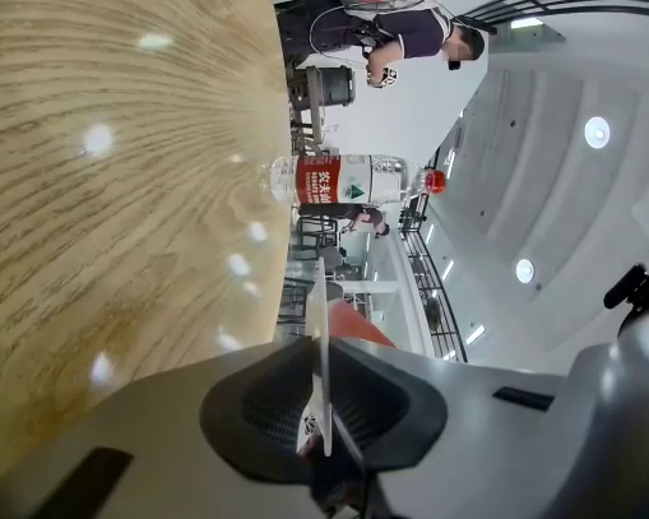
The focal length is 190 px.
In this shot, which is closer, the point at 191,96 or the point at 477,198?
the point at 191,96

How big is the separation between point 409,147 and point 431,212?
11.566 ft

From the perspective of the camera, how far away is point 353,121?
2608 mm

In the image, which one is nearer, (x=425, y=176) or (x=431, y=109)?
(x=425, y=176)

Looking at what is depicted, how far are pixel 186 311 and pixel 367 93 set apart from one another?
342.4cm

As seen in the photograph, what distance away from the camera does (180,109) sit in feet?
0.24

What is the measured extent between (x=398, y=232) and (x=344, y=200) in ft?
19.50

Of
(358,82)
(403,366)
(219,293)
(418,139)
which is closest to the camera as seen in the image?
(403,366)

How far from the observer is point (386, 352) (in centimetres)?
8.4

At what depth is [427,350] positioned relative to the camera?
128.15 inches

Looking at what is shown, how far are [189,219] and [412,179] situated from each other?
225 mm

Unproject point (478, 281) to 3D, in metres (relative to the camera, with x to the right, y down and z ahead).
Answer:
(4.065, 0.642, 4.331)

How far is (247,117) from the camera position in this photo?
0.15 metres

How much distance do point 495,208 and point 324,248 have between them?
4677 mm

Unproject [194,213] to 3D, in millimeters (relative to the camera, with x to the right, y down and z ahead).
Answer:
(-81, -28, 104)

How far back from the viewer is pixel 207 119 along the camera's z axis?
98mm

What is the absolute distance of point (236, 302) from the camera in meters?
0.16

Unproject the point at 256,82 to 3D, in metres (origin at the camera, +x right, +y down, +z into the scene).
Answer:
(-0.072, -0.188, 0.150)

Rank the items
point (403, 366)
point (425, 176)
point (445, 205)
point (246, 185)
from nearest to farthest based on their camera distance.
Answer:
1. point (403, 366)
2. point (246, 185)
3. point (425, 176)
4. point (445, 205)

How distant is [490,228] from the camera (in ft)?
13.62

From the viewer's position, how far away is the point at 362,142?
9.394ft

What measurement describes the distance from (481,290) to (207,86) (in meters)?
5.92

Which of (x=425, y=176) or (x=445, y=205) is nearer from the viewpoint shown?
(x=425, y=176)
